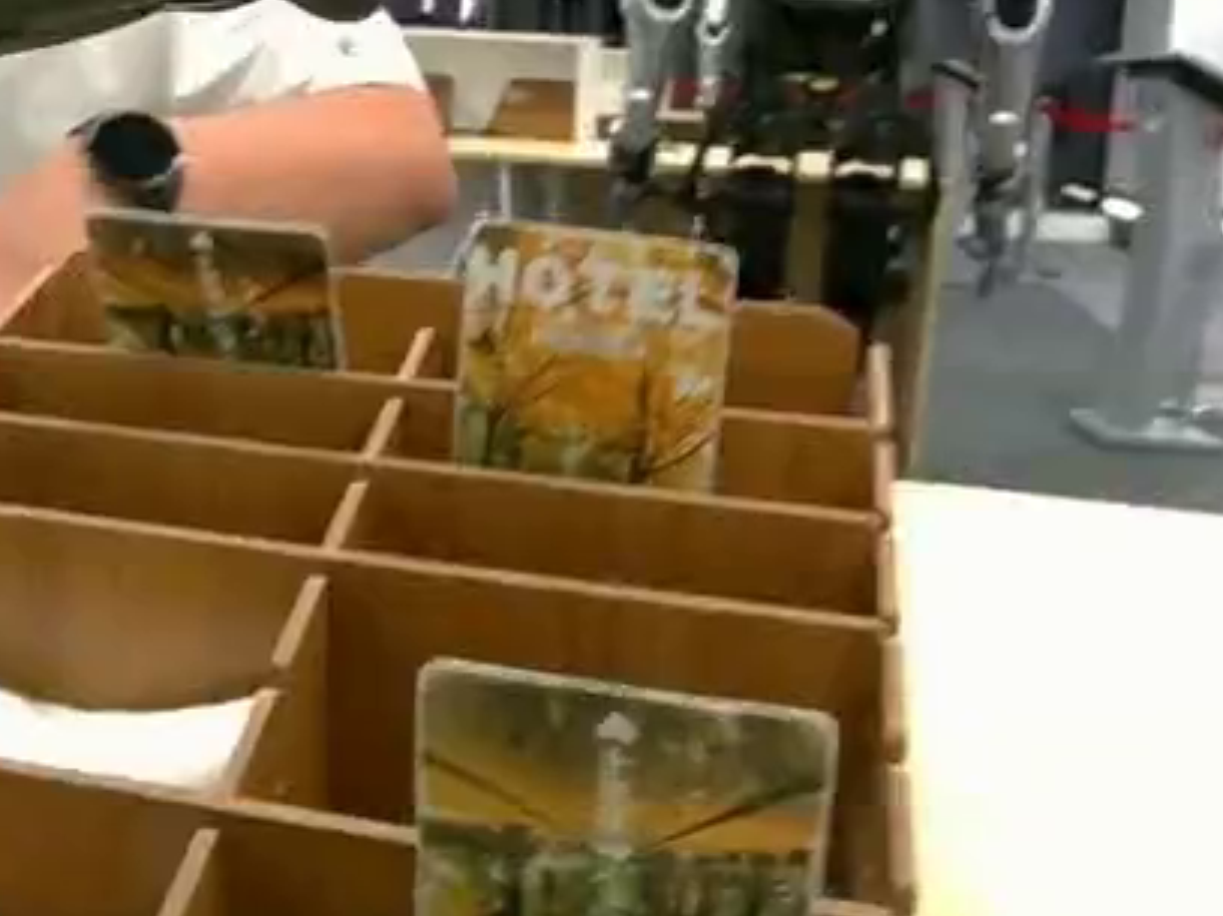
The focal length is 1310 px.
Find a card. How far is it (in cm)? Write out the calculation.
Position in the image: (211, 286)
Opposite edges: (92, 276), (334, 299)
Apparent size = √((334 - 92)² + (299 - 276)²) = 243 px
True size ≈ 5.2 cm
Distance from the camera = focal length · true size / apparent size = 1310 · 5.2 / 243 = 28.0 cm
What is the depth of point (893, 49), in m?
2.214
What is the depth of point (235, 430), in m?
0.277
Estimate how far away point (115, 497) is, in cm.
26.1
